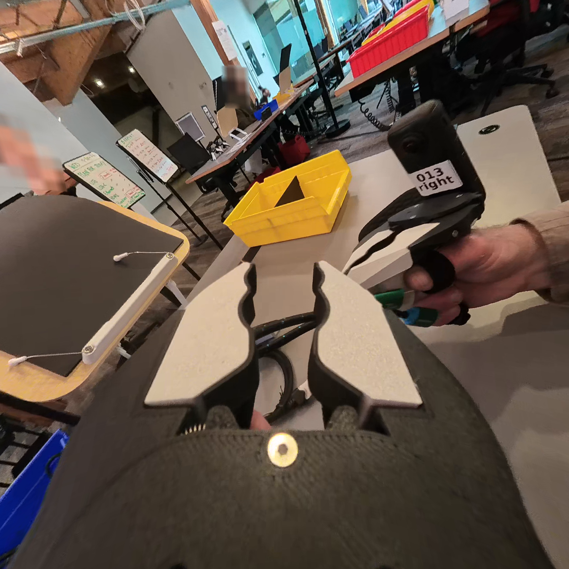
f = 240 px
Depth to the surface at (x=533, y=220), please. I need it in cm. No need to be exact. It's roughly 21 centimetres from the lens.
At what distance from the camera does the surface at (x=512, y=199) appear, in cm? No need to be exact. Its depth is about 37 centimetres.
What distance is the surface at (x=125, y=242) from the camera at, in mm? About 451 millimetres from the camera.
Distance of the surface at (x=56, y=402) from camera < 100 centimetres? nope
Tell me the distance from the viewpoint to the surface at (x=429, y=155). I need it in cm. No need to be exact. 21 centimetres or so.
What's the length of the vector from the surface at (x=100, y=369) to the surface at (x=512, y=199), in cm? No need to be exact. Somewhere around 299 centimetres.
